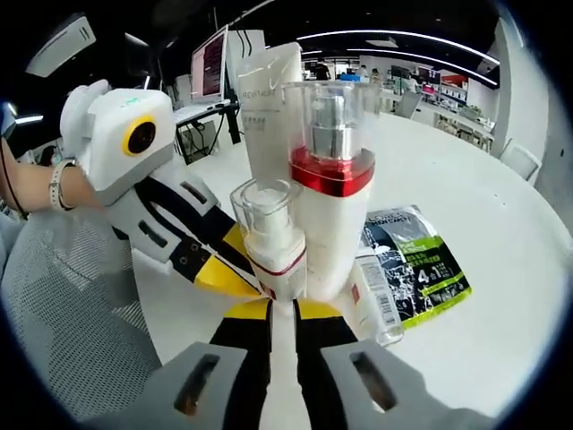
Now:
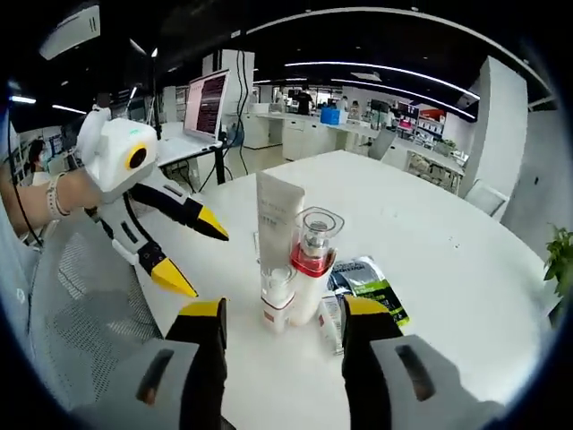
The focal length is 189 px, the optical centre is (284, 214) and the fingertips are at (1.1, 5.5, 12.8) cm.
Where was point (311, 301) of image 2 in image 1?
[339, 250]
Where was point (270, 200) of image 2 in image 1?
[254, 87]
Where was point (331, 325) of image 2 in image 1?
[371, 301]
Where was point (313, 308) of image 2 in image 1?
[344, 270]
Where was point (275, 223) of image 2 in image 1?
[263, 120]
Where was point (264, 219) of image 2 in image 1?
[250, 122]
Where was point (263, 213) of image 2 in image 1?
[249, 113]
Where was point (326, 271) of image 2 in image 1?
[360, 190]
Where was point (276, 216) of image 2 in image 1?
[263, 107]
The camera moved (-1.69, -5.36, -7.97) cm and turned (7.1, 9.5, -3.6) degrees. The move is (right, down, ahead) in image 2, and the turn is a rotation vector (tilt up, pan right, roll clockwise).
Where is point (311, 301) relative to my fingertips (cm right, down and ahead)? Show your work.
Match in image 1: (339, 250)
Lens distortion: too large to triangulate
Depth by eye ≈ 18.9 cm
Right of the camera ≈ 2.9 cm
Down from the camera ≈ 9.5 cm
Offset = (right, down, depth) − fingertips = (2.9, 9.5, 18.9) − (1.1, 5.5, 12.8) = (1.8, 4.0, 6.1) cm
Between the fingers? no
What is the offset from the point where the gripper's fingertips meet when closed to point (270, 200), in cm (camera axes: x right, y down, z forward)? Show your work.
Match in image 1: (254, 87)
Lens distortion: too large to triangulate
Depth by eye ≈ 18.0 cm
Right of the camera = (x − centre x) × depth ÷ focal length = (270 − 284) × 18.0 ÷ 189 = -1.3 cm
Down from the camera = (y − centre y) × depth ÷ focal length = (200 − 214) × 18.0 ÷ 189 = -1.3 cm
Offset = (right, down, depth) − fingertips = (-1.3, -1.3, 18.0) − (1.1, 5.5, 12.8) = (-2.4, -6.8, 5.2) cm
Between the fingers? no
